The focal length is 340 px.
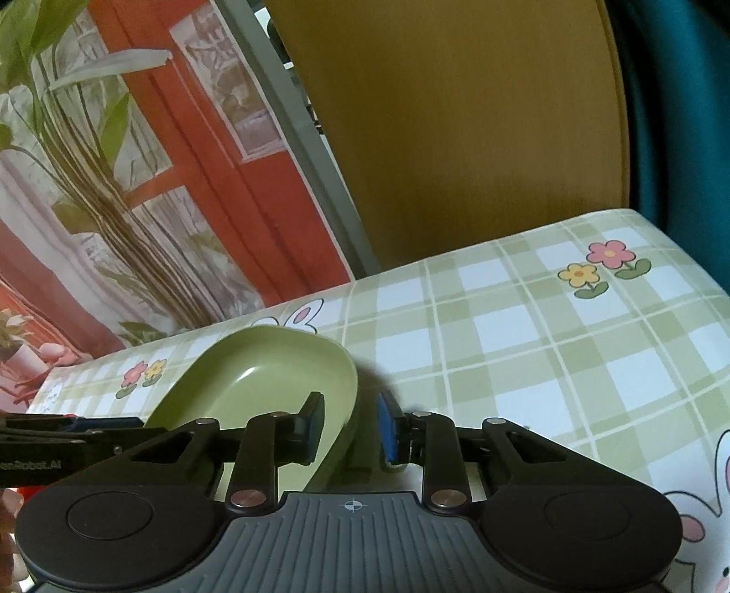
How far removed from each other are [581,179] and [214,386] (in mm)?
348

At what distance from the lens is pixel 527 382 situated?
15.9 cm

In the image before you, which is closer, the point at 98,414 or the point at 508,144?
the point at 508,144

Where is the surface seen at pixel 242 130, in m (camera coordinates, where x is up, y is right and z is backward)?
(0.156, -0.086, -0.237)

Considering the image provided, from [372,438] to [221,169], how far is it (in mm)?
244

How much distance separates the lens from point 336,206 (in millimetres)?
303

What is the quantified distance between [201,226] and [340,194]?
5.35 inches

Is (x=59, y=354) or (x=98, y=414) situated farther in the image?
(x=59, y=354)

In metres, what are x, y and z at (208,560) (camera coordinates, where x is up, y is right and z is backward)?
(-0.037, -0.022, -0.040)

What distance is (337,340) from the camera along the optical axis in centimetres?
24.4

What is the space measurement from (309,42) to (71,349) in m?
0.600

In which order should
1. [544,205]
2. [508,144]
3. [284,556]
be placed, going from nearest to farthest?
[284,556]
[508,144]
[544,205]

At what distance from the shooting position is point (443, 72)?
205 millimetres

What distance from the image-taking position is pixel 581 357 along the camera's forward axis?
0.506 feet

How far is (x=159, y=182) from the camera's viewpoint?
0.267 metres

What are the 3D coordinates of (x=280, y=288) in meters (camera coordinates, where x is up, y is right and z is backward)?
(0.035, -0.070, -0.347)

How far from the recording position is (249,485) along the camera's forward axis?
6.2 centimetres

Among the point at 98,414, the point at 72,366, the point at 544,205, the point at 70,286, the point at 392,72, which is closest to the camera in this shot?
the point at 392,72

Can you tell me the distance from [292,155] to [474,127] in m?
0.150

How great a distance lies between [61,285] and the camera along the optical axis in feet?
1.176

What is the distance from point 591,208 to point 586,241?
0.070 m

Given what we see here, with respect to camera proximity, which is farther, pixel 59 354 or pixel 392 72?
pixel 59 354

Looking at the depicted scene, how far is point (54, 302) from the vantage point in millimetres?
380
